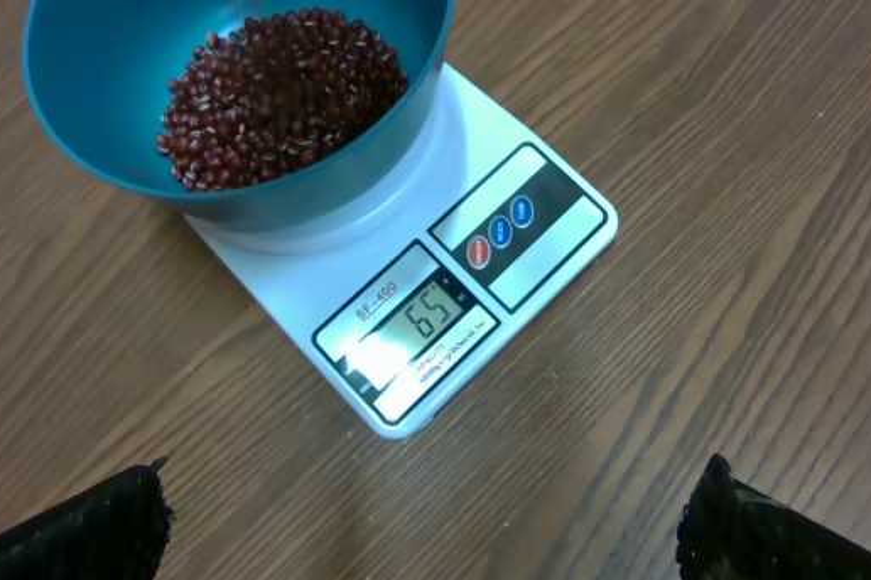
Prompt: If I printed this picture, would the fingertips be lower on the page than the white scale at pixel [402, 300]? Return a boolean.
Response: true

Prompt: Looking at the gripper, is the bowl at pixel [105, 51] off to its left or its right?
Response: left

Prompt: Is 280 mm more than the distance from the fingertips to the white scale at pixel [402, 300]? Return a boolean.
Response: true

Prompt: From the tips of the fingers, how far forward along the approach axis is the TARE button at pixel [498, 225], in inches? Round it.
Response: 7 in

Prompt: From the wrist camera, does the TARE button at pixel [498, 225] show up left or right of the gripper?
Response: right

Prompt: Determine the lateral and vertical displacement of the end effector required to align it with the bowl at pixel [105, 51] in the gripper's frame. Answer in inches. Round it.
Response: left 6 in, up 3 in

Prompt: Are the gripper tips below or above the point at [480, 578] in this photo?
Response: above

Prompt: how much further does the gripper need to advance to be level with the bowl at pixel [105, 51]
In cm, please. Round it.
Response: 19 cm

